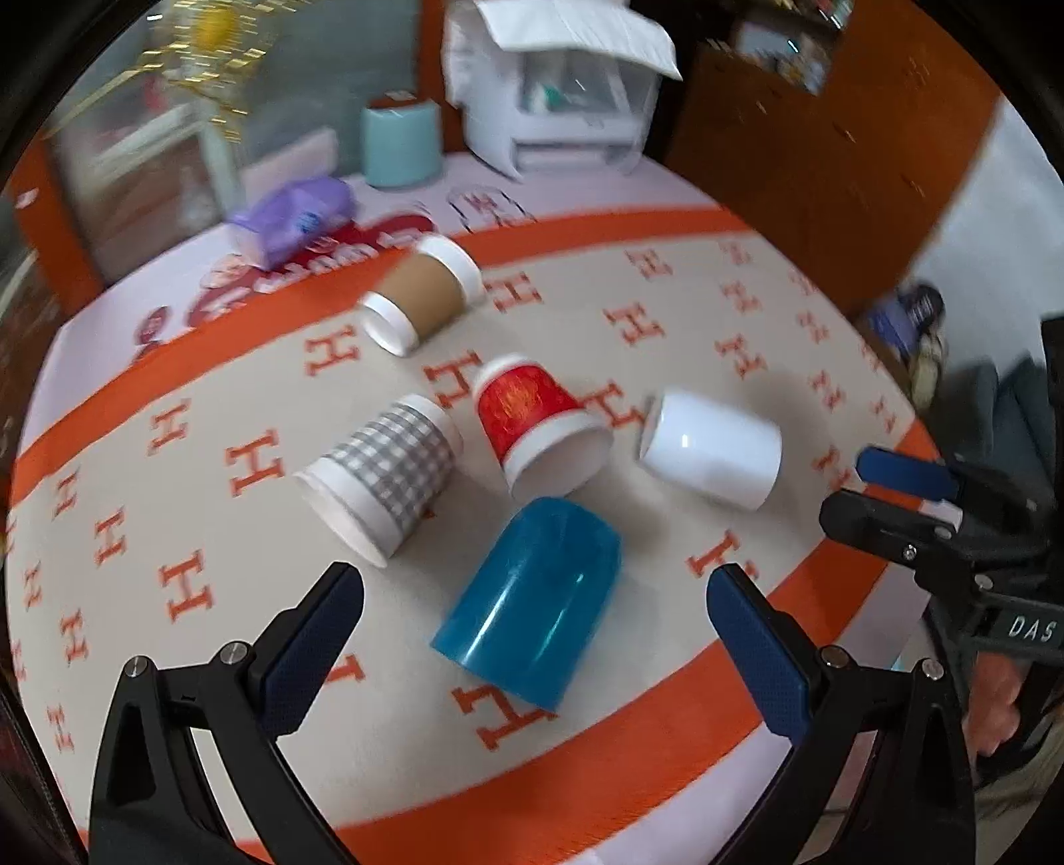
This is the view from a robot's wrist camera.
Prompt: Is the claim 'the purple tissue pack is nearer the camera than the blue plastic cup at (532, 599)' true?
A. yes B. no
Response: B

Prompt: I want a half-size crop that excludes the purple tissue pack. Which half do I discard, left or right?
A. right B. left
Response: B

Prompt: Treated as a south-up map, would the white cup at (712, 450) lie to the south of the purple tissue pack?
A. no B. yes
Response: A

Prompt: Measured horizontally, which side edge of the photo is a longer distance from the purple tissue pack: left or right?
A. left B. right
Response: B

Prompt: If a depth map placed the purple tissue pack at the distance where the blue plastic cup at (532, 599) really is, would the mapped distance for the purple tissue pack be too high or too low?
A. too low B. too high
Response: A

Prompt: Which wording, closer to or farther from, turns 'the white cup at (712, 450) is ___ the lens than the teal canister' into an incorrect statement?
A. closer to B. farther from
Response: B

